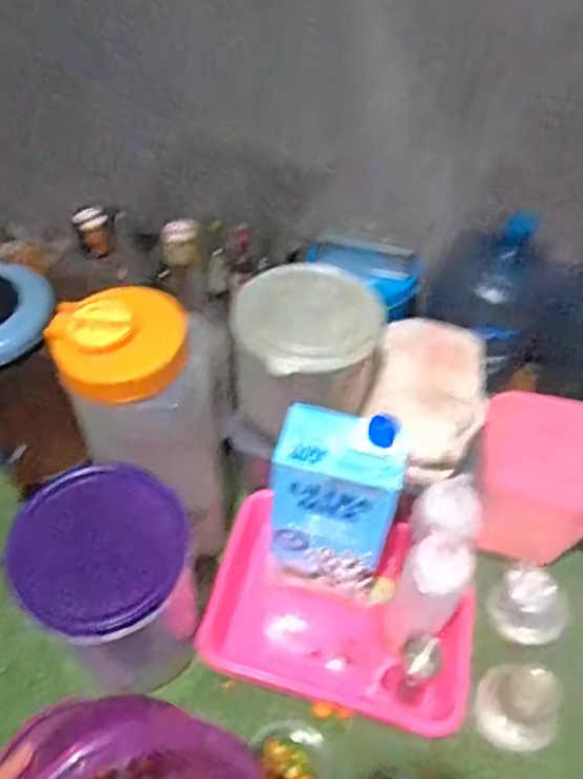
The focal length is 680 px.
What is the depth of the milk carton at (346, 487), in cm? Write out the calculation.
Edges: (337, 411), (337, 589)
True size ≈ 15.2 cm
Size in the image = 589 − 411 = 178 px
Distance = focal length × true size / size in the image = 680 × 15.2 / 178 = 58.1 cm
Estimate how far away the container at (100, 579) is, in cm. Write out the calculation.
Edges: (107, 464), (108, 693)
True size ≈ 18.9 cm
Size in the image = √((108 − 107)² + (693 − 464)²) = 229 px
Distance = focal length × true size / size in the image = 680 × 18.9 / 229 = 56.1 cm
